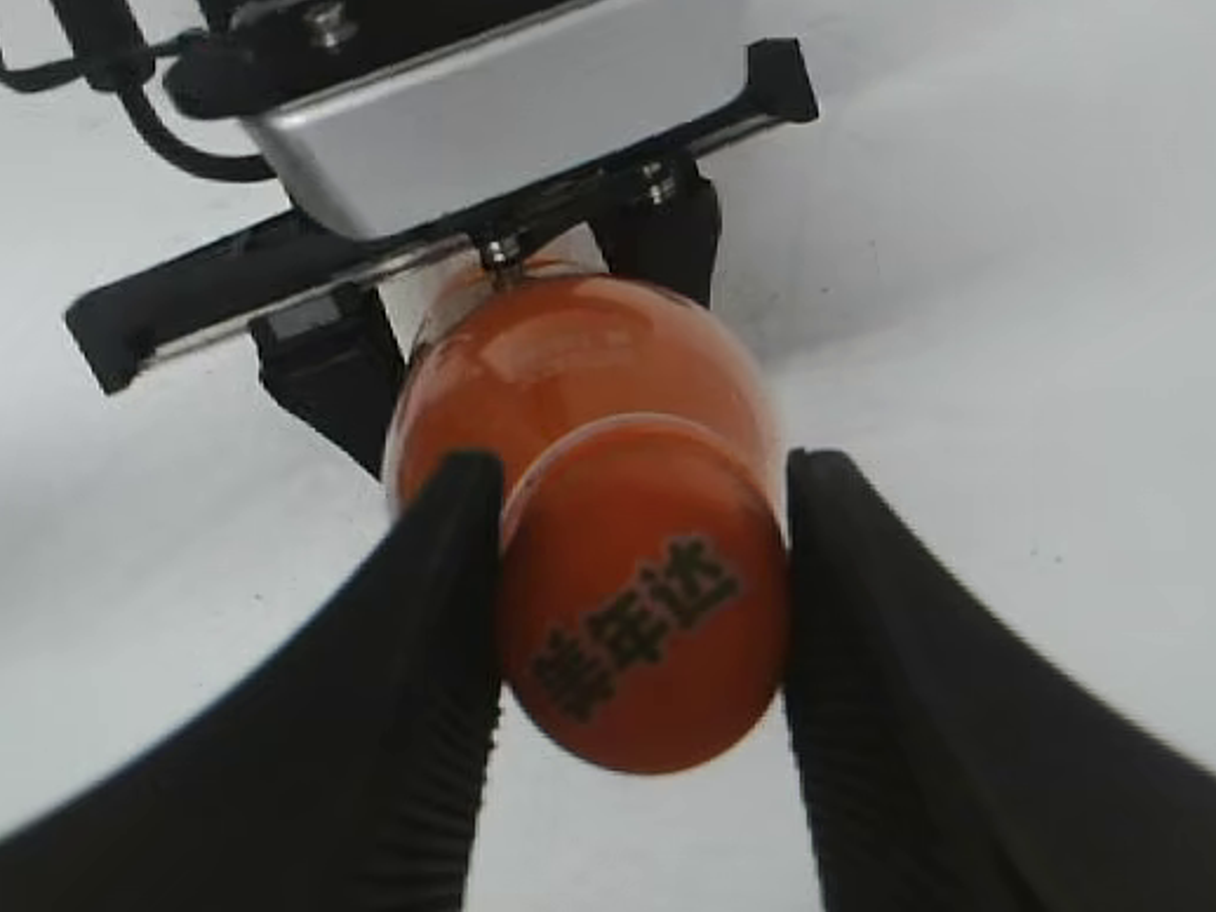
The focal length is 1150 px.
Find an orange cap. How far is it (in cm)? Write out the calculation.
Location: (645, 577)
Edge pixels: (502, 594), (786, 594)
Span in pixels = 786 - 502 = 284 px
Real span: about 2.6 cm
Depth = focal length * real span / span in pixels = 1150 * 2.6 / 284 = 10.5 cm
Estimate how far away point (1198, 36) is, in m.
0.376
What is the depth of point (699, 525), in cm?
10.4
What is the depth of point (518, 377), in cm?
15.8
